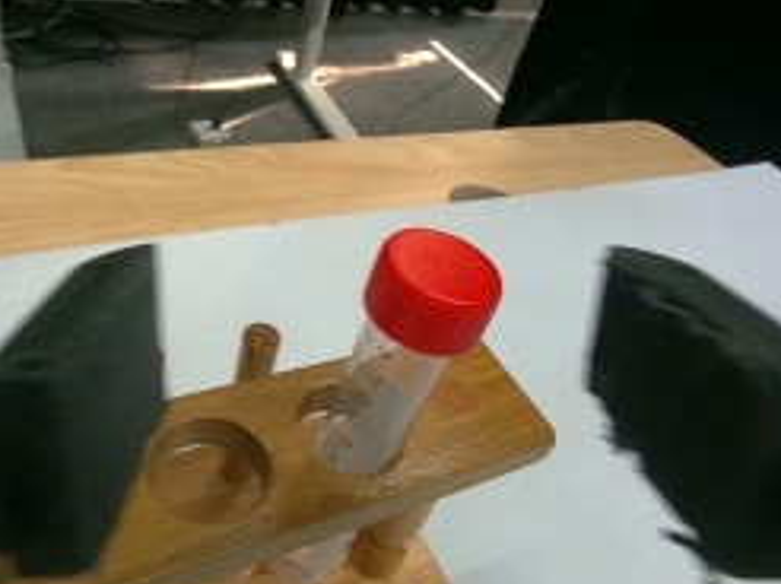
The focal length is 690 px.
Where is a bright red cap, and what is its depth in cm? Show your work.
Location: (433, 287)
Opposite edges: (375, 263), (489, 319)
Size in the image = sqrt((489 - 375)**2 + (319 - 263)**2) = 127 px
Physical size ~ 2.0 cm
Depth = focal length * physical size / size in the image = 690 * 2.0 / 127 = 10.9 cm
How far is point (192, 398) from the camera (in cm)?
13.6
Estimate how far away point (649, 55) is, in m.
1.34
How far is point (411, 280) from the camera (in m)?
0.11
